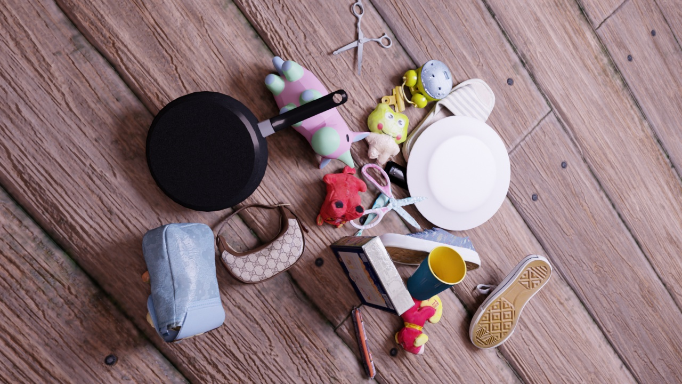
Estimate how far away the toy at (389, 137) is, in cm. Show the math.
Edges: (383, 102), (383, 165)
Physical size parallel to the image plane ≈ 12.8 cm
Apparent size = 165 − 102 = 63 px
Focal length ≈ 490 px
Depth = focal length × physical size ÷ apparent size = 490 × 12.8 ÷ 63 = 99.6 cm
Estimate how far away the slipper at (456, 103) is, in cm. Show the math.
Edges: (402, 146), (495, 99)
Physical size parallel to the image plane ≈ 22.4 cm
Apparent size = √((495 − 402)² + (146 − 99)²) = 104 px
Depth = focal length × physical size ÷ apparent size = 490 × 22.4 ÷ 104 = 105.5 cm
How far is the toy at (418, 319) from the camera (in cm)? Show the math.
Edges: (436, 295), (407, 351)
Physical size parallel to the image plane ≈ 12.9 cm
Apparent size = √((436 − 407)² + (351 − 295)²) = 63 px
Depth = focal length × physical size ÷ apparent size = 490 × 12.9 ÷ 63 = 100.3 cm
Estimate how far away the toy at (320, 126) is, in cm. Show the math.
Edges: (267, 75), (355, 166)
Physical size parallel to the image plane ≈ 23.6 cm
Apparent size = √((355 − 267)² + (166 − 75)²) = 127 px
Depth = focal length × physical size ÷ apparent size = 490 × 23.6 ÷ 127 = 91.1 cm
